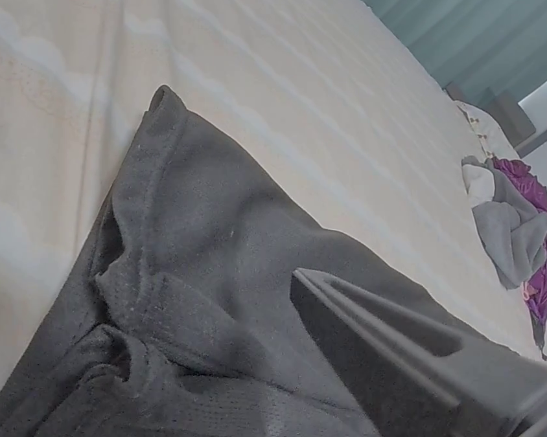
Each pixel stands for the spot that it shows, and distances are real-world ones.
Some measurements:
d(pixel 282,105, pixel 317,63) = 14 cm
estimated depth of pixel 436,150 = 60 cm
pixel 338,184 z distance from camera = 26 cm
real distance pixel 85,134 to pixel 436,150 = 61 cm
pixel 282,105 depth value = 25 cm
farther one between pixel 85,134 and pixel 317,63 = pixel 317,63
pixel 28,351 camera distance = 8 cm
